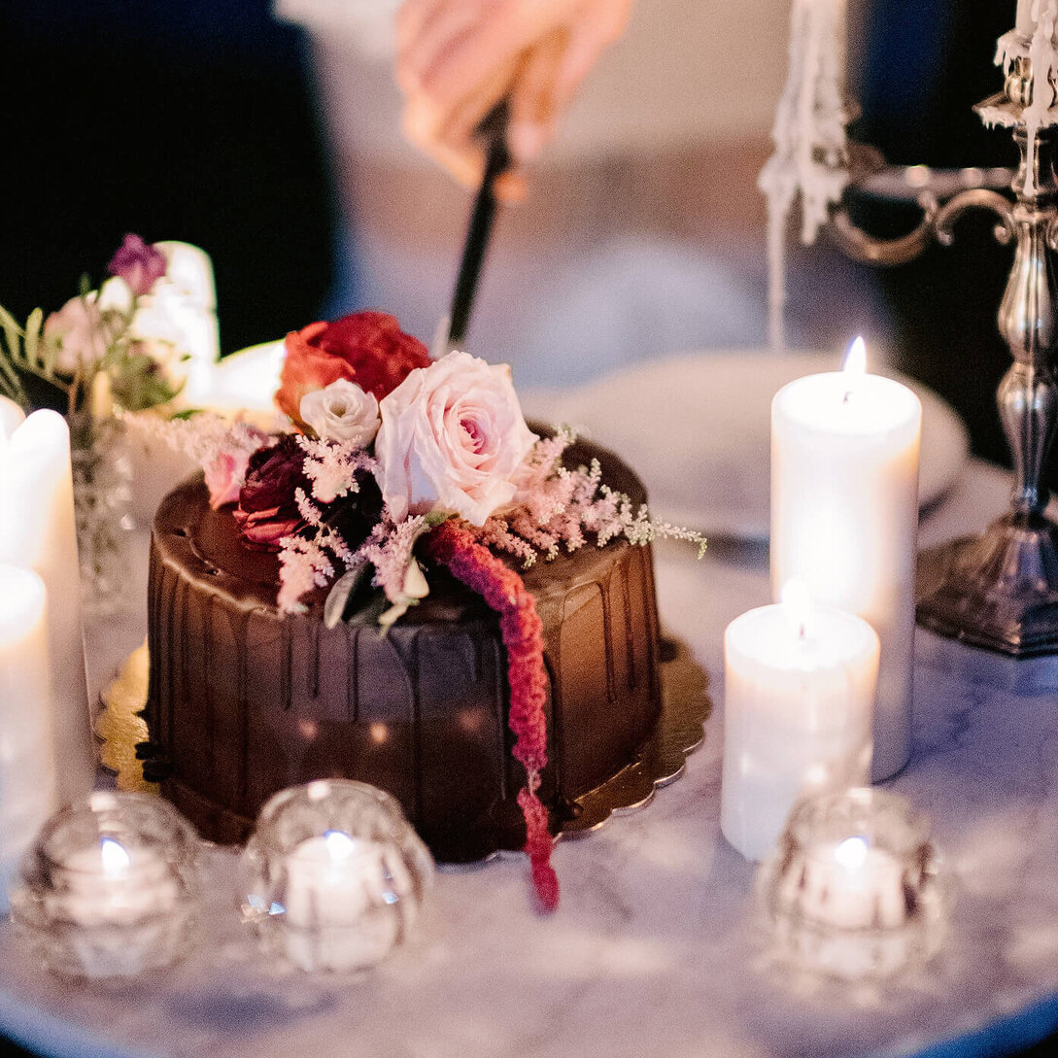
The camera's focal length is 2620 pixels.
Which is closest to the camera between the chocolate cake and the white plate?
chocolate cake
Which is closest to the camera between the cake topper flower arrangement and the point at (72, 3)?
cake topper flower arrangement
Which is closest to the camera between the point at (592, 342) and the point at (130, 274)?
point at (130, 274)
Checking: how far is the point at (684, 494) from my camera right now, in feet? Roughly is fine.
4
